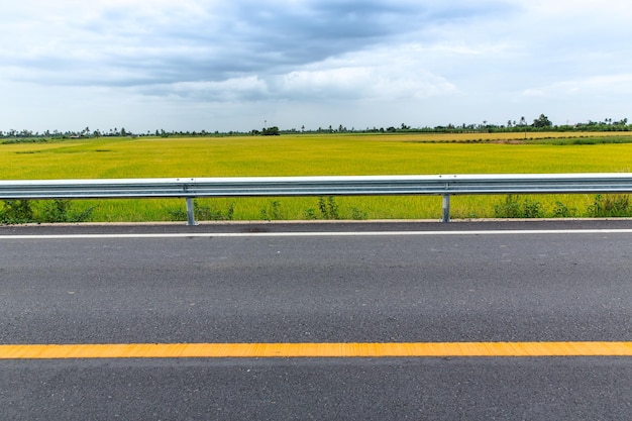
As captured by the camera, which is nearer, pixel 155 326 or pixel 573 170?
pixel 155 326

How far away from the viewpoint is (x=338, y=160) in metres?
30.9

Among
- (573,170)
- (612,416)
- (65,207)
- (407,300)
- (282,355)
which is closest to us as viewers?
(612,416)

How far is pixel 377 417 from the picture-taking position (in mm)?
2438

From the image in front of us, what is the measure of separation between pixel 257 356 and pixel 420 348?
115cm

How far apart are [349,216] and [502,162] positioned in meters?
21.8

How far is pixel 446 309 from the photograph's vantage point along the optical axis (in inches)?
148

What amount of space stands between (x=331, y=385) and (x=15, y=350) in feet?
7.66

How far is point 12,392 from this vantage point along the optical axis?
107 inches

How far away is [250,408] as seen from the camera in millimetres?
2531

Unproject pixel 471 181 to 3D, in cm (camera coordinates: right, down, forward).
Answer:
(254, -48, 718)

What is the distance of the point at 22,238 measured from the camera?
254 inches

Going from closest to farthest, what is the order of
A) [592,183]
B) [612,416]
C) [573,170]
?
[612,416]
[592,183]
[573,170]

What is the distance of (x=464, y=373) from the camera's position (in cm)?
283

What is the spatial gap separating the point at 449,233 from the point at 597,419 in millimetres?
4079

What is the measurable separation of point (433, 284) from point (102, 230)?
514cm

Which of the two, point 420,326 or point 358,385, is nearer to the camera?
point 358,385

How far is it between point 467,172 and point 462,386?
62.0 feet

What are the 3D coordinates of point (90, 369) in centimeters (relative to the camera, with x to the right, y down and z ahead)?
(-151, 106, 295)

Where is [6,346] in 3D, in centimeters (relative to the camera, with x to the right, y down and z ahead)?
(-229, 101, 328)

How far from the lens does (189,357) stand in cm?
306

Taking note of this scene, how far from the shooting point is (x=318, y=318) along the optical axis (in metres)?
3.63

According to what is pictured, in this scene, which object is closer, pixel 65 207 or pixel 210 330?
pixel 210 330
